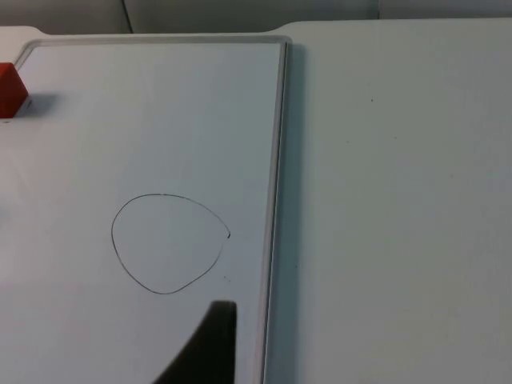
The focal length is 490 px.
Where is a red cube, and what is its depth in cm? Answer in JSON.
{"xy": [13, 91], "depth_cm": 60.9}
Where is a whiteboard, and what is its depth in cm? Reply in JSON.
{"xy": [150, 134], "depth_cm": 57.3}
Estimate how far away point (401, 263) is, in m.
0.436
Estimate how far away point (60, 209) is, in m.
0.505
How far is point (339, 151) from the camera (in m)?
0.536
